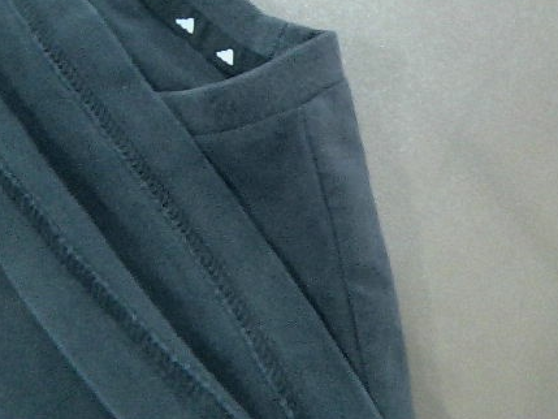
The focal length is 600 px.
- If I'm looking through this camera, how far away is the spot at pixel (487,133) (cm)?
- It's 18.3cm away.
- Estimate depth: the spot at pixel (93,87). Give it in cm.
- Looks like 19.6cm.
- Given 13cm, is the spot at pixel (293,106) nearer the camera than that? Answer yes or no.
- No.
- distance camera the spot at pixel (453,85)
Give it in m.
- 0.186m from the camera.
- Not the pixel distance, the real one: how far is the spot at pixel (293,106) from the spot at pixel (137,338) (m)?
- Looks like 0.084m.
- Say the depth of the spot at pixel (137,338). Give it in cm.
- 18.0cm from the camera.
